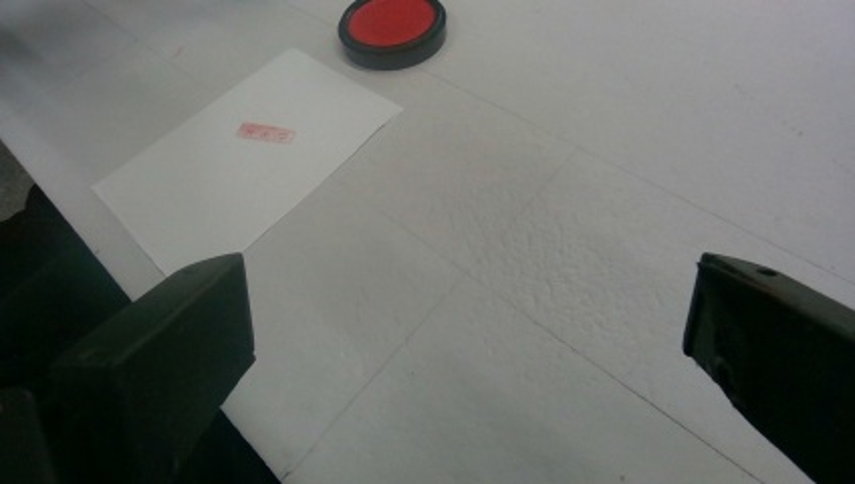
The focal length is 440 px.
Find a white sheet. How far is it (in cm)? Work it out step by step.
Pixel: (242, 160)
Edge pixels: (135, 241), (357, 84)
Apparent span = √((357 - 135)² + (241 - 84)²) = 272 px
True span ≈ 14.9 cm
Distance from the camera = focal length × true span / apparent span = 440 × 14.9 / 272 = 24.1 cm
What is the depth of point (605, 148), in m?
0.222
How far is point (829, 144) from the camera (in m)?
0.210
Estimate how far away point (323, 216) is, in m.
0.217
